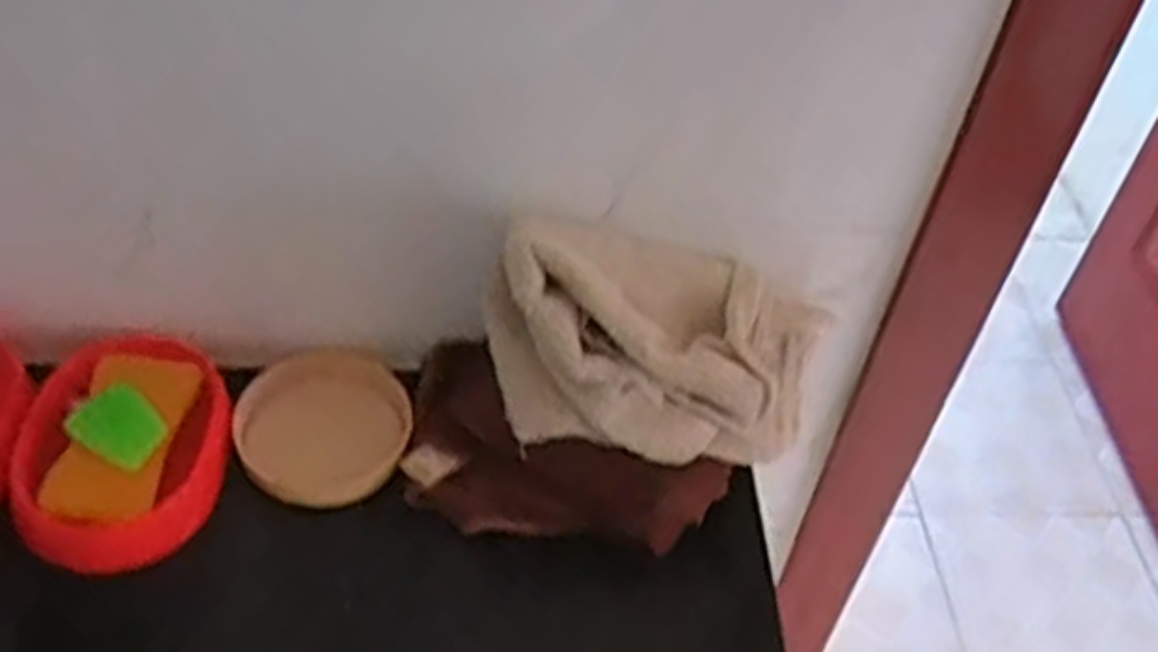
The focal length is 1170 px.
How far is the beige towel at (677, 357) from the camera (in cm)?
61.9
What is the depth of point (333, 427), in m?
0.646
